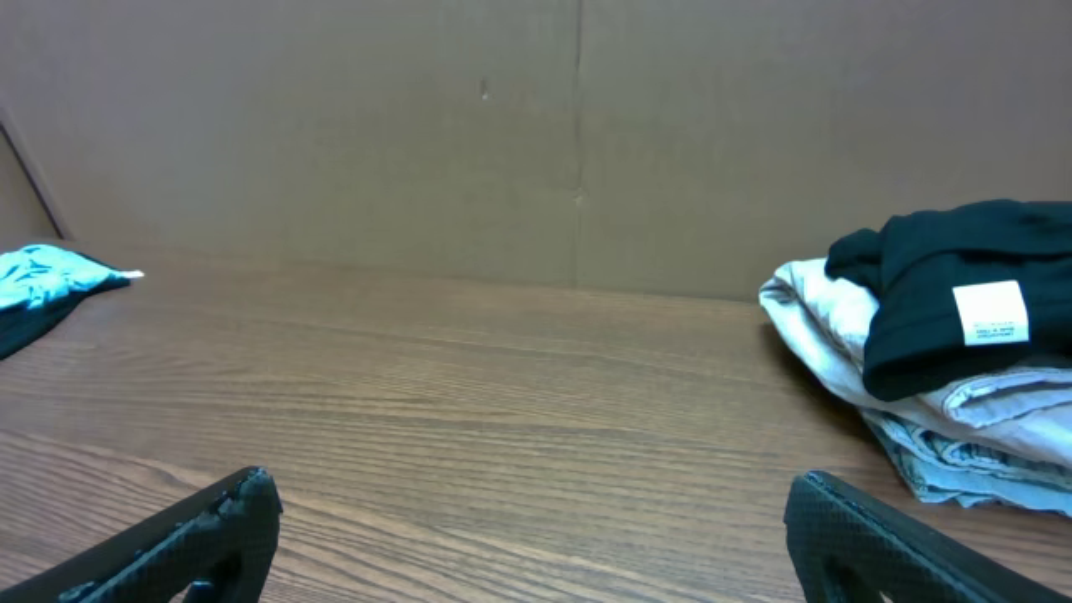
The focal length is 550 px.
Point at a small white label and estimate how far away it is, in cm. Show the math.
Position in the image: (992, 309)
Opposite edges: (987, 283), (995, 343)
Apparent span = sqrt((995 - 987)^2 + (343 - 283)^2) = 61 px
Physical span: about 3.2 cm
Distance from the camera = focal length * physical span / apparent span = 550 * 3.2 / 61 = 28.9 cm
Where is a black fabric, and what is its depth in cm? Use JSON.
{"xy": [992, 242], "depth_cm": 33.5}
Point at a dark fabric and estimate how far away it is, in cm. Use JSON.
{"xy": [27, 324], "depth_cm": 57.4}
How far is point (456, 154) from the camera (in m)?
0.616
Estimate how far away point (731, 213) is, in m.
0.568
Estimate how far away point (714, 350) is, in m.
0.515
